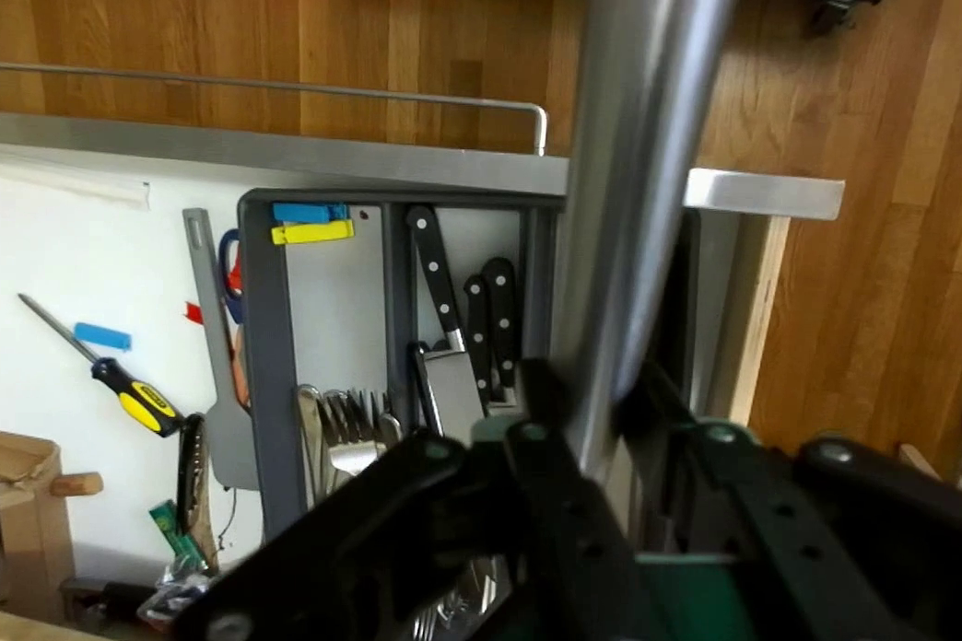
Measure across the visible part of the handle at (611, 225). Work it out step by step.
True span ≈ 2.3 cm
Opposite edges: (564, 214), (676, 242)
Apparent span = √((676 - 564)² + (242 - 214)²) = 115 px
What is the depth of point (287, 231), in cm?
53.3
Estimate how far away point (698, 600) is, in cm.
8.8
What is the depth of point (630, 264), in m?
0.13
